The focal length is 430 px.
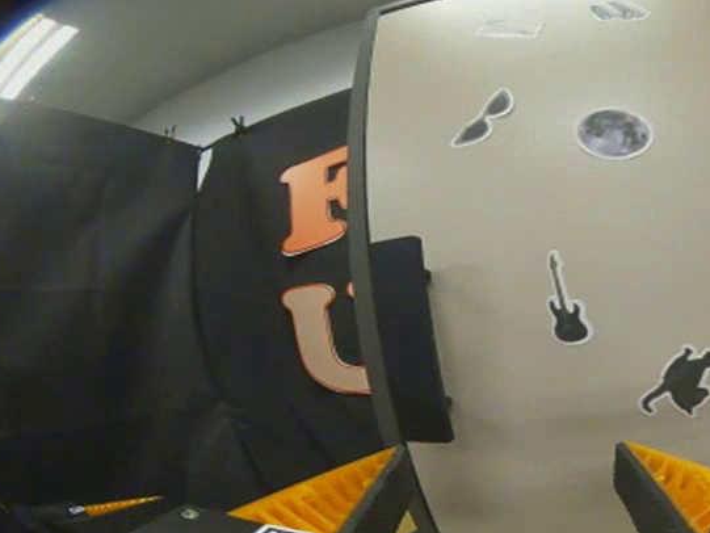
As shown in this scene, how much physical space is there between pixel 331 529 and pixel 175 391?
0.810 meters

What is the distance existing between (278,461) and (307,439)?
96mm

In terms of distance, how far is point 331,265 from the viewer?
0.847 metres

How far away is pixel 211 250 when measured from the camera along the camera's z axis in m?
0.899

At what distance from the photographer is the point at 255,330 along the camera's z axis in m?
0.862

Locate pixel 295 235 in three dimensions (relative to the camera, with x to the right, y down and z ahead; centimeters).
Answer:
(-12.5, -7.1, 85.5)

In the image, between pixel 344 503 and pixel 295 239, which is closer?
pixel 344 503

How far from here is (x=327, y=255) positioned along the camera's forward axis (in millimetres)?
849

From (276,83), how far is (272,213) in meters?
1.126

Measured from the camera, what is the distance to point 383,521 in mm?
112

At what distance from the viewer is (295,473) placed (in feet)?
2.668

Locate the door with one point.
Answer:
(648, 440)

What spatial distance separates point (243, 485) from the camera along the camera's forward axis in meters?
0.796

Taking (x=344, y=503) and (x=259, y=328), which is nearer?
(x=344, y=503)

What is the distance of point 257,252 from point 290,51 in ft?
4.487

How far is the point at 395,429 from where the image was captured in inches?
8.15

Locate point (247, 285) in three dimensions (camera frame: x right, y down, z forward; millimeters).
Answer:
(-235, 42, 878)

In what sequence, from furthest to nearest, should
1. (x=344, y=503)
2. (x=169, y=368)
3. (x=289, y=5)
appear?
(x=289, y=5) → (x=169, y=368) → (x=344, y=503)

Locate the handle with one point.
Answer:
[410,335]
